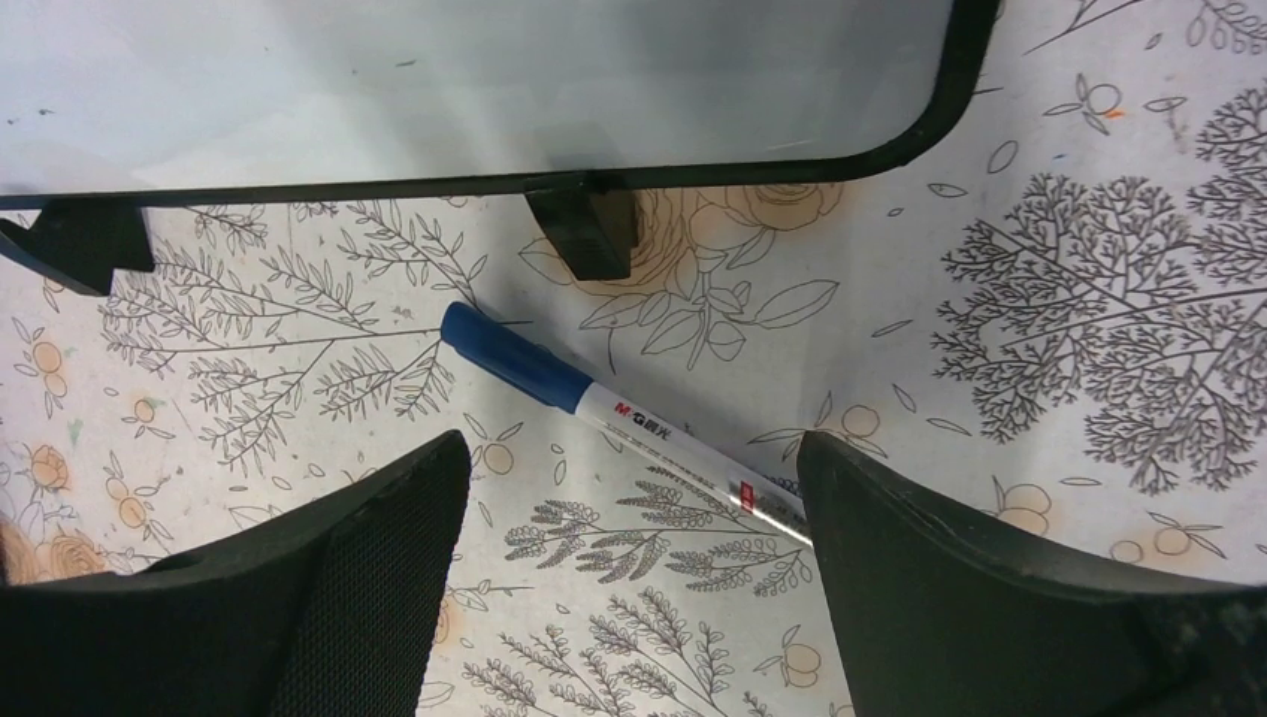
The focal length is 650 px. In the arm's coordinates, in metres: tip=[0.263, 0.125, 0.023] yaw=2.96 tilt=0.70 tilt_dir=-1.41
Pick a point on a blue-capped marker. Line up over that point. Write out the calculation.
Blue-capped marker: at (590, 390)
Spot straight below the gripper: (651, 427)
Offset right in the picture ≈ -0.016 m
Offset up in the picture ≈ 0.008 m
Picture right, in the arm's axes = (cos(yaw), sin(yaw)) = (cos(2.96), sin(2.96)) = (-0.984, 0.181)
Picture up, in the arm's axes = (-sin(yaw), cos(yaw)) = (-0.181, -0.984)
Move = offset right × picture right + offset up × picture up = -0.016 × (-0.984, 0.181) + 0.008 × (-0.181, -0.984) = (0.014, -0.011) m
Goal = tip + move = (0.263, 0.125) + (0.014, -0.011) = (0.277, 0.114) m
Length of the move = √(0.014² + (-0.011)²) = 0.018 m
Lined up before moving (within 0.02 m)? 0.018 < 0.02, so yes
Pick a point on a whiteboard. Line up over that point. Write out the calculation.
Whiteboard: at (447, 90)
Spot straight below the gripper: (651, 427)
Offset right in the picture ≈ -0.026 m
Offset up in the picture ≈ 0.074 m
Picture right, in the arm's axes = (cos(yaw), sin(yaw)) = (cos(2.96), sin(2.96)) = (-0.984, 0.181)
Picture up, in the arm's axes = (-sin(yaw), cos(yaw)) = (-0.181, -0.984)
Move = offset right × picture right + offset up × picture up = -0.026 × (-0.984, 0.181) + 0.074 × (-0.181, -0.984) = (0.012, -0.078) m
Goal = tip + move = (0.263, 0.125) + (0.012, -0.078) = (0.275, 0.047) m
Length of the move = √(0.012² + (-0.078)²) = 0.079 m
Lined up before moving (within 0.02 m)? 0.079 ≥ 0.02, so no
